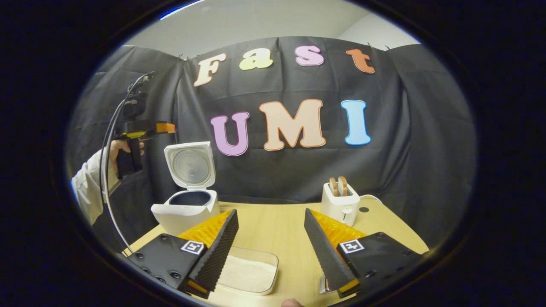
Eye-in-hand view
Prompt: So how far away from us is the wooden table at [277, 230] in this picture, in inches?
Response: That's 19.6 inches.

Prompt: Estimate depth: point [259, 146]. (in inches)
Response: Somewhere near 32.1 inches.

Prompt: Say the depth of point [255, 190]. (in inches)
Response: Around 34.5 inches.

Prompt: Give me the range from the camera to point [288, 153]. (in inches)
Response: Close to 31.2 inches.

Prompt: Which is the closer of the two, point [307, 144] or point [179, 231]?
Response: Should be point [179, 231].

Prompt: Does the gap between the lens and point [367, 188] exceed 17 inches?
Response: yes

